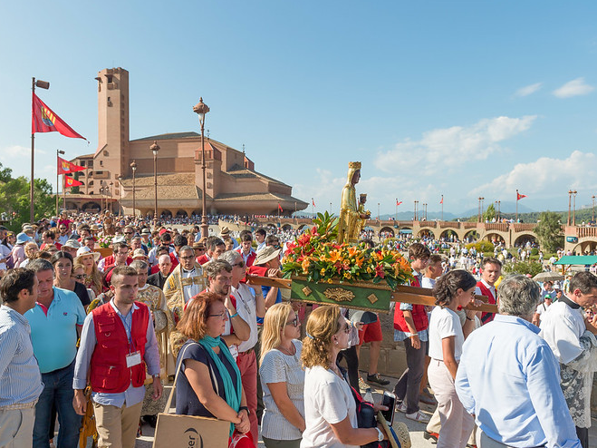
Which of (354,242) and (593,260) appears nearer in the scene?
(354,242)

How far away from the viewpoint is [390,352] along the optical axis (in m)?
6.56

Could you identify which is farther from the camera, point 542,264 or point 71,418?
point 542,264

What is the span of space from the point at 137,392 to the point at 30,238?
8.13 metres

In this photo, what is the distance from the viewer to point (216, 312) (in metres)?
2.67

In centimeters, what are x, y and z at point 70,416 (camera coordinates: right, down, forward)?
(-196, 166, 353)

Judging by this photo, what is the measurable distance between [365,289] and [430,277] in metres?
2.08

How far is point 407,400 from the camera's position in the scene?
5010mm

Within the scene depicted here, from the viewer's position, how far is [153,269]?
24.0 feet

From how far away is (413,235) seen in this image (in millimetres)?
67050

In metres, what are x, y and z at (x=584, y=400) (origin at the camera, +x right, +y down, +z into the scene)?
(2.24, 1.38, 3.43)

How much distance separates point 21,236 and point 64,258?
7096 millimetres

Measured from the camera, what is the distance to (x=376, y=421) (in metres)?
2.61

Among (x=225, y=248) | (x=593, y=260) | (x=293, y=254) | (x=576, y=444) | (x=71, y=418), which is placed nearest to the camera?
(x=576, y=444)

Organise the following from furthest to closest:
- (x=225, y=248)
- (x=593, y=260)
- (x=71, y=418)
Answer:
(x=593, y=260) → (x=225, y=248) → (x=71, y=418)

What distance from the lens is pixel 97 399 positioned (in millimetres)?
3238

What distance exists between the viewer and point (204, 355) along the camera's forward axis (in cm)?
253

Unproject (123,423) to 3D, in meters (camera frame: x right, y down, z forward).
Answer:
(-1.44, 1.64, 3.40)

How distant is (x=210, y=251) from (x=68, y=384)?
323cm

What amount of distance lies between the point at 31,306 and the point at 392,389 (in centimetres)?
486

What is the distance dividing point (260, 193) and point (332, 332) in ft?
244

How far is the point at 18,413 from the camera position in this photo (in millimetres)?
2828

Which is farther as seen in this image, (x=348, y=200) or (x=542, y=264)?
(x=542, y=264)
